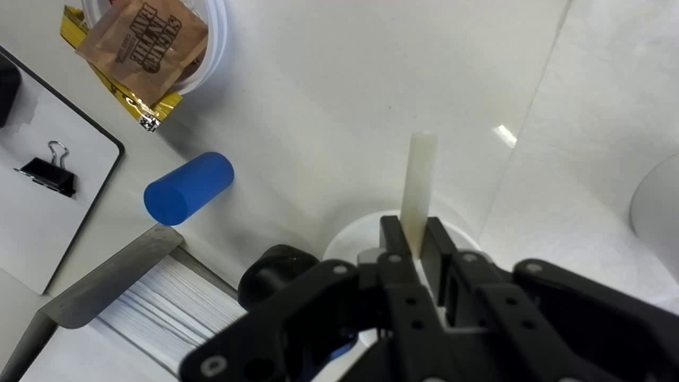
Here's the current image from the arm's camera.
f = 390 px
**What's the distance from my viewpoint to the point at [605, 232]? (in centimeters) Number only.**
24.7

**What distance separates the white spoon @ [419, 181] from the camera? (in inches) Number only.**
6.3

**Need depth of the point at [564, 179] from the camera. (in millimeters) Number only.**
240

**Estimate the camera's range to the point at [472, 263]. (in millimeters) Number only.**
125

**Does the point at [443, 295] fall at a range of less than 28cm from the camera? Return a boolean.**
True

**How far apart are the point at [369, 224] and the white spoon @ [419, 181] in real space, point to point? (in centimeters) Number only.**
10.7

